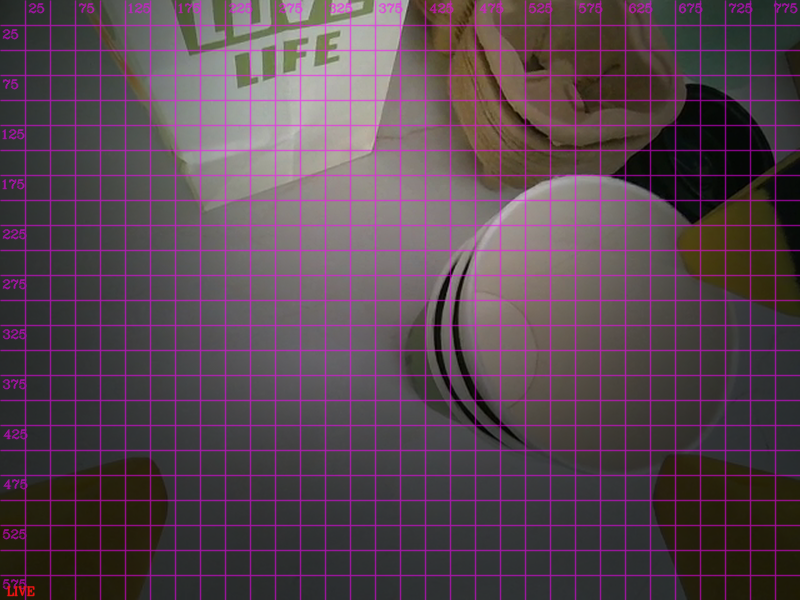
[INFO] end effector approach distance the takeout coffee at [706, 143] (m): 0.269
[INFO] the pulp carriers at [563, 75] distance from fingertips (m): 0.282
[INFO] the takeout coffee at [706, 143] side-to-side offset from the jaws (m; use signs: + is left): -0.200
